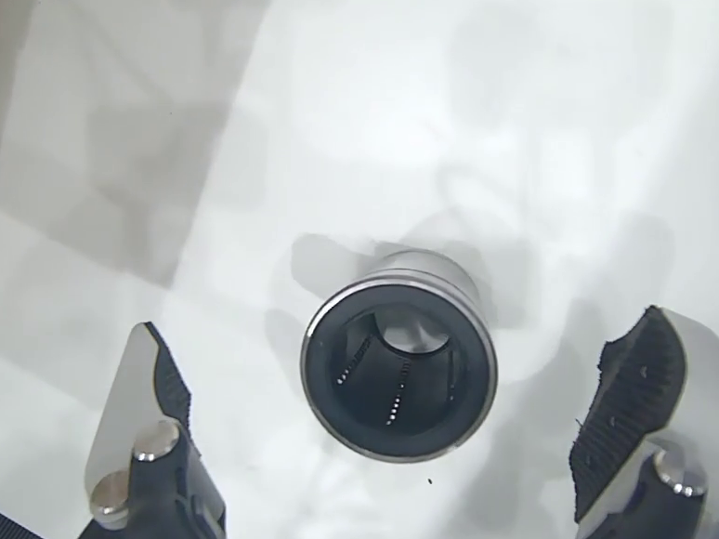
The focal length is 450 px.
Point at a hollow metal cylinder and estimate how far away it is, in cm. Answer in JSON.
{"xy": [398, 356], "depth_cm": 18.0}
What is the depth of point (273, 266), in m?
0.19
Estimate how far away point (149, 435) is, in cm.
8.5
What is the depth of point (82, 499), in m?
0.23
